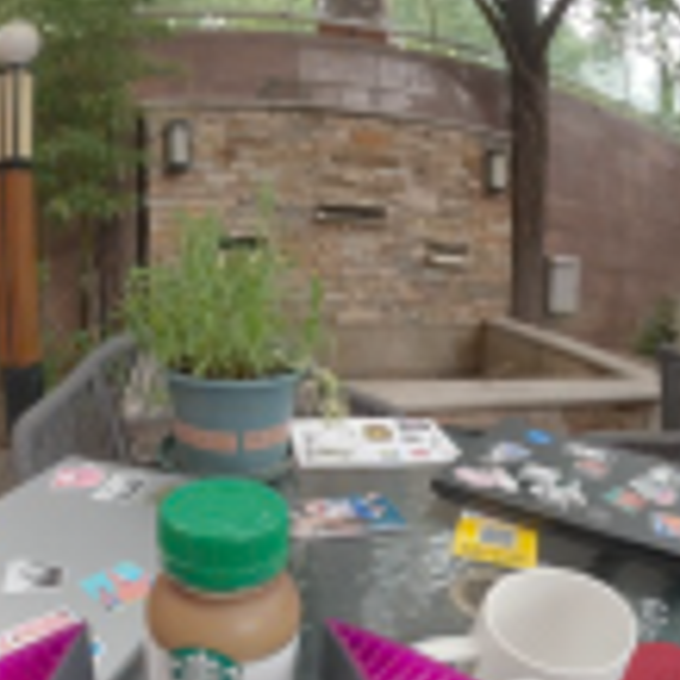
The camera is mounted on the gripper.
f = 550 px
### Depth estimate for pixel column 483, row 252, please. Answer in a sentence.
The depth is 4.30 m.

### Can you tell me whether pixel column 302, row 564 or pixel column 134, row 633 is closer to the camera? Answer in a sentence.
I'd say pixel column 134, row 633.

### Which is farther from the spot the photo was taken from, pixel column 458, row 564 or pixel column 633, row 165? Answer in a sentence.
It's pixel column 633, row 165.

### I want to know how far pixel column 40, row 40 is from the camera. Tell me briefly.
About 2.06 m from the camera.

### Camera distance of pixel column 520, row 59? Answer in a sentence.
The camera is 4.04 m from pixel column 520, row 59.

### What's the spatial distance between pixel column 483, row 252 and pixel column 302, row 564? Tell me briefly.
Roughly 4.17 m in a straight line.

